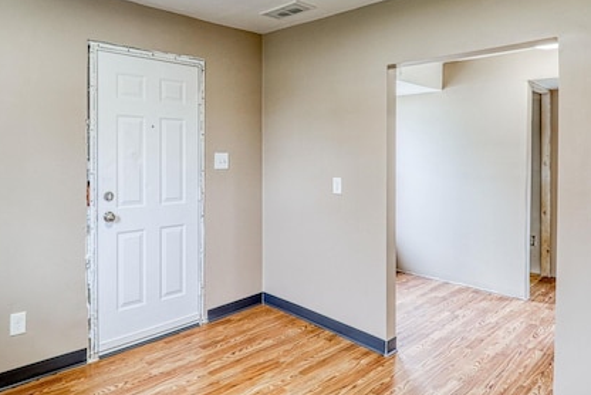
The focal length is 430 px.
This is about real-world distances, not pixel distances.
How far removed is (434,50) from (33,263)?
268 cm

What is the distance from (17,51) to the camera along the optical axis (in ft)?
7.48

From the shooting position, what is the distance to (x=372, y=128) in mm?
2950

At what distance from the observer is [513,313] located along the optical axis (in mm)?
3793

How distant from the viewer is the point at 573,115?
6.98ft

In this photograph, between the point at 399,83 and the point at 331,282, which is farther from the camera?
the point at 399,83

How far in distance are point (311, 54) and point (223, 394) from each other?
238 centimetres

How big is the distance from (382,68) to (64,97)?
2.03 meters

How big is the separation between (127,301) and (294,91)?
1987 mm

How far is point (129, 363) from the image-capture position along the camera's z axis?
2791 millimetres

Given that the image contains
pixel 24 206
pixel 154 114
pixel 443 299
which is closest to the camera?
pixel 24 206

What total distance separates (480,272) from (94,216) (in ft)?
11.7

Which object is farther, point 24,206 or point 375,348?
point 375,348

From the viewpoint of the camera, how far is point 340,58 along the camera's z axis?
10.1 feet

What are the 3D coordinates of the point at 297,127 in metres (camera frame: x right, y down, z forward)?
(0.01, -0.57, 3.43)

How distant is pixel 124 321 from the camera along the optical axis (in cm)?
293

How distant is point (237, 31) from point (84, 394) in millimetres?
2730

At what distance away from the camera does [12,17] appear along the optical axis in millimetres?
2237

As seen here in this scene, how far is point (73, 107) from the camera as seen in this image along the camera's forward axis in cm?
253

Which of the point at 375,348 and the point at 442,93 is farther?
the point at 442,93

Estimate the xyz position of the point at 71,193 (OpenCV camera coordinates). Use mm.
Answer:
(-1381, -25, 2581)

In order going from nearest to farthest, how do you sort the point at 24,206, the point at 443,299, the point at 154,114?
the point at 24,206 < the point at 154,114 < the point at 443,299

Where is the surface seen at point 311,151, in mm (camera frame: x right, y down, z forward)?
(119, -366, 3340)
